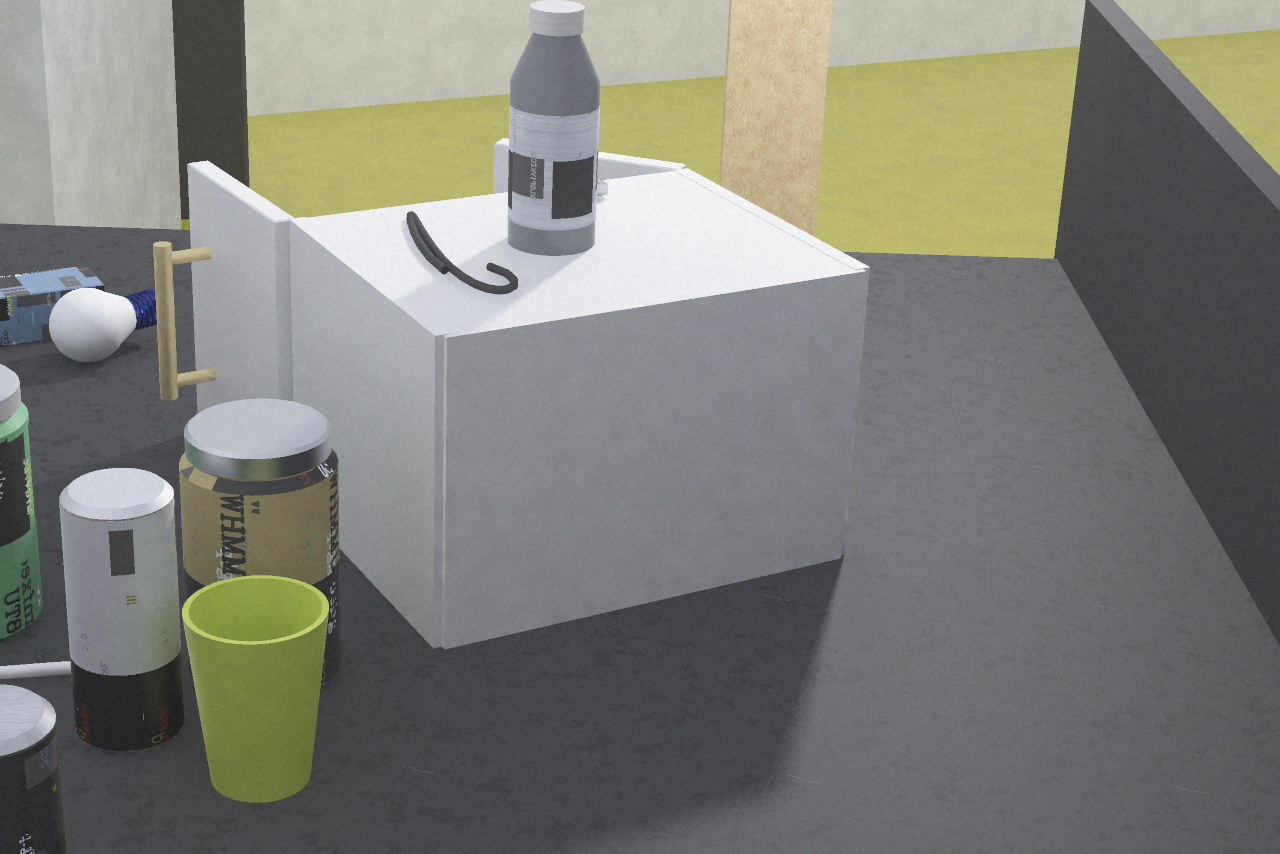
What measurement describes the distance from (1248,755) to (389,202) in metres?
3.033

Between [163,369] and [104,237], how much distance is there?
1.444 feet

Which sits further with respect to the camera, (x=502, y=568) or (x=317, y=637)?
(x=502, y=568)

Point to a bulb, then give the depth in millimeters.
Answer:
[98, 321], 1518 millimeters

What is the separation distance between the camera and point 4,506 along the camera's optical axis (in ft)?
3.782

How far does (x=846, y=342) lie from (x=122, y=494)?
42.4cm

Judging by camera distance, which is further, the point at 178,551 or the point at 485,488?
the point at 178,551

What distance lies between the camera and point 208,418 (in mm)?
1118

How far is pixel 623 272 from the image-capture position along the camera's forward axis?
1227 mm

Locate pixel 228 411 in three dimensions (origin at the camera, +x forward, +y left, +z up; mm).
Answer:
(1127, 208, 8)

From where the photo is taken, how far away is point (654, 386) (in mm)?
1203

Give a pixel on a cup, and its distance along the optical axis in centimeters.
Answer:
(257, 681), 102.1 centimeters

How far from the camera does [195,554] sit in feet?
3.644

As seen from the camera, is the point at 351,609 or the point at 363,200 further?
the point at 363,200

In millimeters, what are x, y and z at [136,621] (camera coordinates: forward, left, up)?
(1058, 239, -92)

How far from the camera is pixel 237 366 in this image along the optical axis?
4.501ft

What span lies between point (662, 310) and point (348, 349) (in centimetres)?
18.2

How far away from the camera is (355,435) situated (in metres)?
1.249

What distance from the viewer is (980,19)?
5178 millimetres
